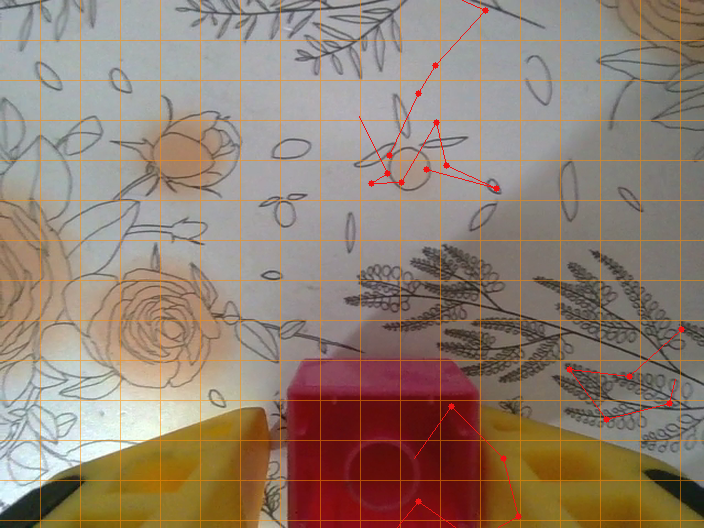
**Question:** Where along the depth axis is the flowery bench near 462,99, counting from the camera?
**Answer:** 9.2 cm

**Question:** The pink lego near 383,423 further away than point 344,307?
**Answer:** nope

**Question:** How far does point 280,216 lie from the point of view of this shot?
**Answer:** 9.3 cm

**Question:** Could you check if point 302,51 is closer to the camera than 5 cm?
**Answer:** nope

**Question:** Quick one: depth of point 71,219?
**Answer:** 9.3 cm

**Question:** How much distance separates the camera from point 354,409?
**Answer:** 7.4 cm

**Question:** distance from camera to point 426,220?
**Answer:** 9.3 cm

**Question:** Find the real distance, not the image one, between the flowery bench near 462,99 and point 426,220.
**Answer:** 2.7 cm

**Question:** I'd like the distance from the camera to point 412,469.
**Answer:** 7.2 cm

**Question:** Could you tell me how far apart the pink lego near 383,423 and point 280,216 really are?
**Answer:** 4.7 cm

